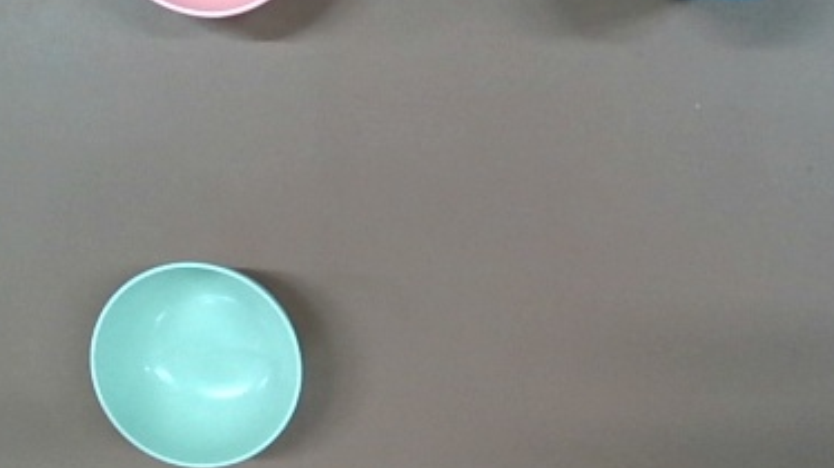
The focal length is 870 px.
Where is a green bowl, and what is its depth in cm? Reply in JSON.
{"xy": [197, 368], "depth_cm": 59.8}
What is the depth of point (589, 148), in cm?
56.0
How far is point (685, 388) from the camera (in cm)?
59.0
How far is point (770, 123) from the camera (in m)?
0.55
